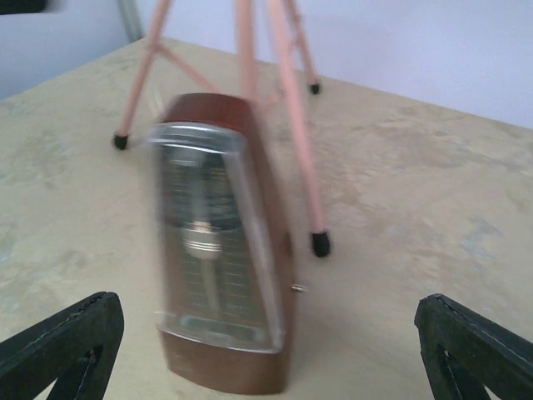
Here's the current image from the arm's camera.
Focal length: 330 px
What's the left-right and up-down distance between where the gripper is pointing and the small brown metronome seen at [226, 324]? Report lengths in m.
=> Adjust 0.025 m left and 0.079 m down.
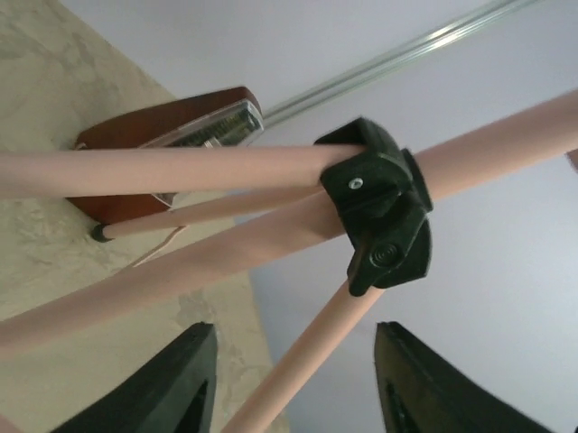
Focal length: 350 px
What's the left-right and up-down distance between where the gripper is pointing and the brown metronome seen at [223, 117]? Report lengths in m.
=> Adjust 0.067 m left and 0.013 m up.
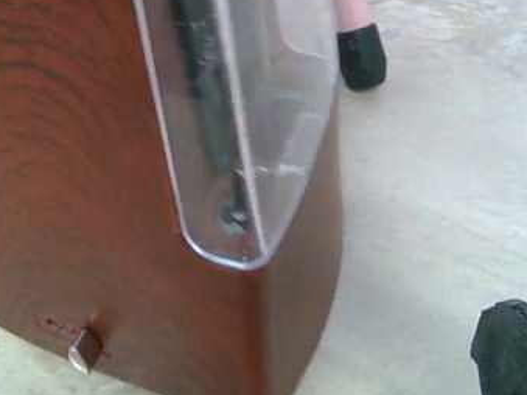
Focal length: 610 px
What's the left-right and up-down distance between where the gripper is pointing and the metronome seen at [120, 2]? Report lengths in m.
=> Adjust 0.015 m left and 0.045 m up.
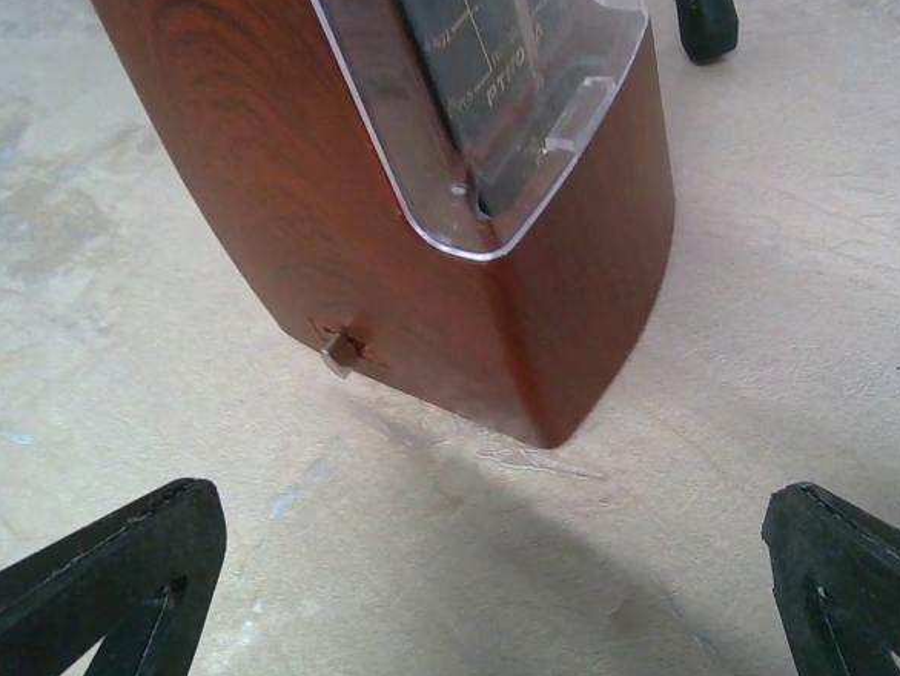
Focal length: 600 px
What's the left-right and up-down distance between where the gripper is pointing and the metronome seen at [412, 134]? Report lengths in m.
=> Adjust 0.013 m left and 0.055 m up.
